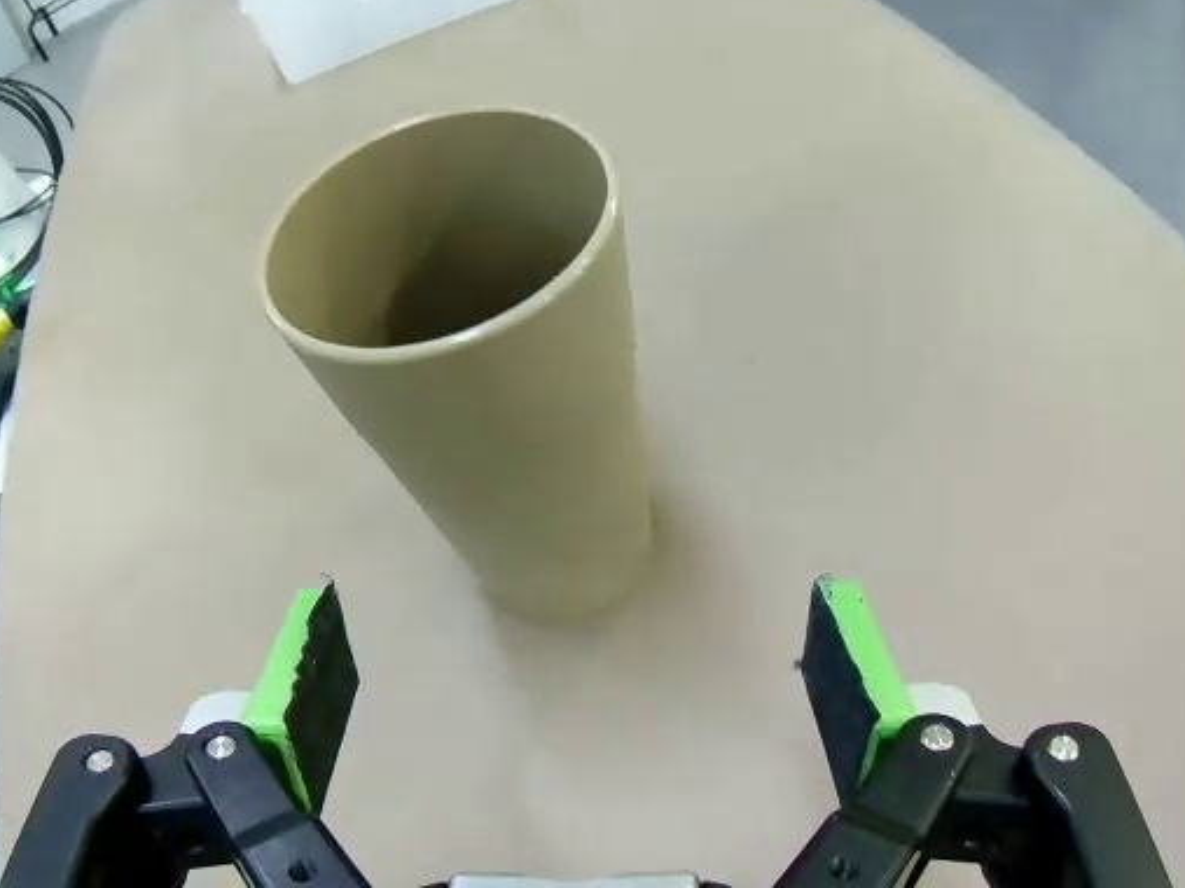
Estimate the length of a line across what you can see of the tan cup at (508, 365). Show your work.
Actual size ≈ 7.5 cm
Edge pixels: (320, 384), (632, 354)
Size in pixels = √((632 - 320)² + (384 - 354)²) = 313 px
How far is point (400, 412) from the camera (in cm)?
18.0
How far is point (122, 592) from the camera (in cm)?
32.4
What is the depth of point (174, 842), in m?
0.093
